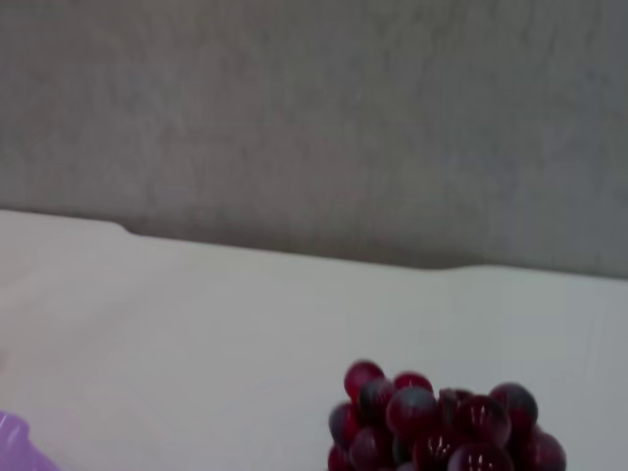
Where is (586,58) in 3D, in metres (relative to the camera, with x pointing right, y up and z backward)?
(0.180, 0.121, -0.406)

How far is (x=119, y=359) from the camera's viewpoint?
400 mm

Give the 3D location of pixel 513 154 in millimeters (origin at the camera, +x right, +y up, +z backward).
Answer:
(145, 62, -448)

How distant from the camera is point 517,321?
40.7cm

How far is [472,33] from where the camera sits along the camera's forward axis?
431 mm

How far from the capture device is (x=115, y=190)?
63.7 cm

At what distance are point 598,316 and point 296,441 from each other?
22.6 cm

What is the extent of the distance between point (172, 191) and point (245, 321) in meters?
0.223

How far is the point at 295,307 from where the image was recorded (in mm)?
447

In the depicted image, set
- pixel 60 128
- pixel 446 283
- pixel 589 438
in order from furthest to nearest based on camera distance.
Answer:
pixel 60 128 > pixel 446 283 > pixel 589 438

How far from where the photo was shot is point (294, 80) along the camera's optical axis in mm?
504

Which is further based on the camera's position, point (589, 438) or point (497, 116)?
point (497, 116)

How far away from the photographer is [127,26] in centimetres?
55.7

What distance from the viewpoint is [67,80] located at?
1.997 ft

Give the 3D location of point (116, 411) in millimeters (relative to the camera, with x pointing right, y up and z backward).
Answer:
(-119, -102, -349)

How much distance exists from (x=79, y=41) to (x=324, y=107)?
26.5 centimetres

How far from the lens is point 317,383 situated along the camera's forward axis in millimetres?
360

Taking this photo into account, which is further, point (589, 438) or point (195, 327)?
point (195, 327)

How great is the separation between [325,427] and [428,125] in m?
0.253

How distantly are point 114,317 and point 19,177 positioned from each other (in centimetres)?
32.6

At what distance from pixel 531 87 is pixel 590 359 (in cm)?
19.2

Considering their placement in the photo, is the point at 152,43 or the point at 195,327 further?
the point at 152,43

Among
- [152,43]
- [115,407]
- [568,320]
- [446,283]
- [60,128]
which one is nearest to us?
[115,407]
